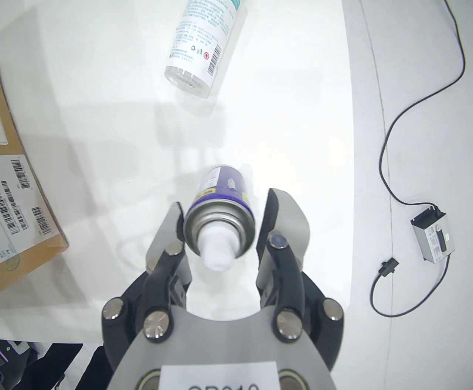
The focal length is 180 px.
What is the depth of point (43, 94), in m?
0.173
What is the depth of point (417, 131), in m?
0.726
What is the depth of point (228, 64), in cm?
16.4
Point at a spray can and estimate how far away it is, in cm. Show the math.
Position in the image: (219, 222)
Edge pixels: (192, 203), (254, 234)
Apparent size = sqrt((254 - 192)^2 + (234 - 203)^2) = 69 px
Actual size: about 3.9 cm
Depth = focal length * actual size / apparent size = 180 * 3.9 / 69 = 10.2 cm
